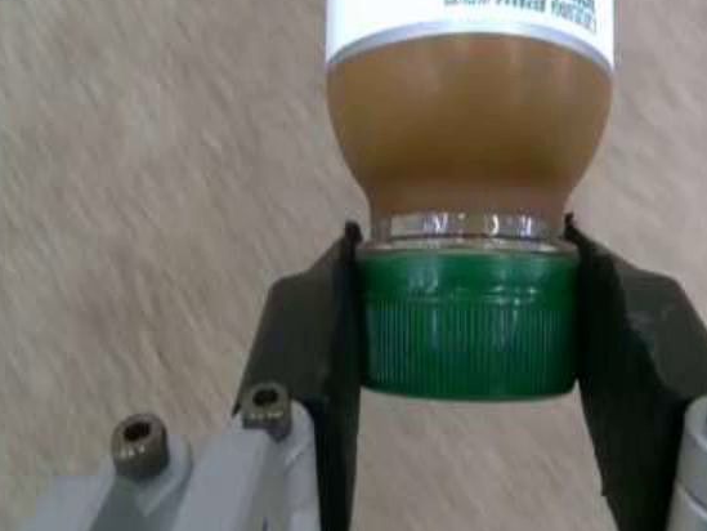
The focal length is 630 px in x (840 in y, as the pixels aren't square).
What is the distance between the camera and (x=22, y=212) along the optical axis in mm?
212

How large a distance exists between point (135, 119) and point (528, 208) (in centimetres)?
14.7

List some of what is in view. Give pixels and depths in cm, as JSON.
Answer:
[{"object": "bottle", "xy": [470, 8], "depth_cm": 10.3}]

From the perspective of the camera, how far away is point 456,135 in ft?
0.35

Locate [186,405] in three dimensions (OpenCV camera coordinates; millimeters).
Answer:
(-52, 33, 202)

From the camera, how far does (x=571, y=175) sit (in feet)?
0.38

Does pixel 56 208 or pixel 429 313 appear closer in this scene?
pixel 429 313

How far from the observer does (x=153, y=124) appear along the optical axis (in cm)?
21.3

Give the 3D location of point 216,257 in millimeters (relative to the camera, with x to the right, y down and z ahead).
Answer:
(-43, -2, 207)

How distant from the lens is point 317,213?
8.13 inches

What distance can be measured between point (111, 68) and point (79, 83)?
0.01 meters

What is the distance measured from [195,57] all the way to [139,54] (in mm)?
18

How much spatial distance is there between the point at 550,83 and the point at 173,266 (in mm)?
139

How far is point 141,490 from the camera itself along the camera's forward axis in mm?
86

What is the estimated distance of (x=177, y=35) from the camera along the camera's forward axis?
216 mm

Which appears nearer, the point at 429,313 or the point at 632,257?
the point at 429,313

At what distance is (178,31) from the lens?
0.708ft

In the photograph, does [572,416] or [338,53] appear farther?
[572,416]
